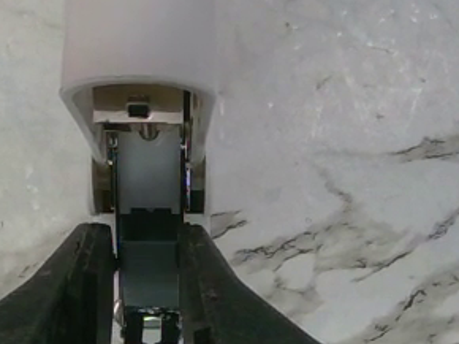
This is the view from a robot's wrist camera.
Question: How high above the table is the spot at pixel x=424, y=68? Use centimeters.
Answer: 0.0

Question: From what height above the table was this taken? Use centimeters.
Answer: 15.8

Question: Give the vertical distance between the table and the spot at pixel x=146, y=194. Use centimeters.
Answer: 2.0

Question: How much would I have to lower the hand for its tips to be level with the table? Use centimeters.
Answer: 2.2

